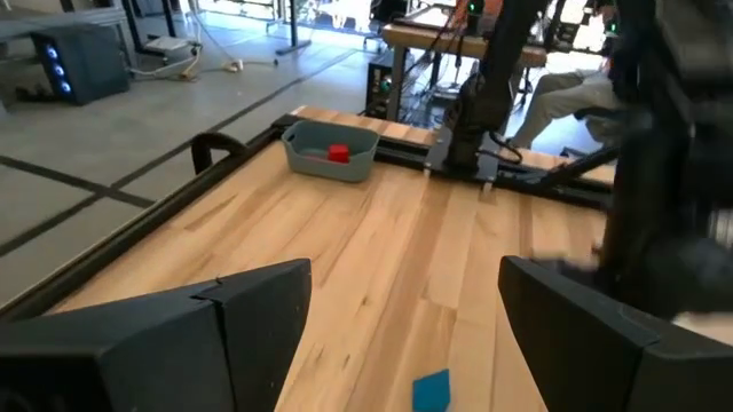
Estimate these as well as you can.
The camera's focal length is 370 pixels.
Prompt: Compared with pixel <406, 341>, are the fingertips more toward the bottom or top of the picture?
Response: top

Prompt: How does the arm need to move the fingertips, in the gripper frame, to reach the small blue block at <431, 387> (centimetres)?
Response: right: 4.6 centimeters; down: 21.6 centimeters; forward: 16.9 centimeters

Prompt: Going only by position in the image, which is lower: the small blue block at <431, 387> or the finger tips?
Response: the small blue block at <431, 387>

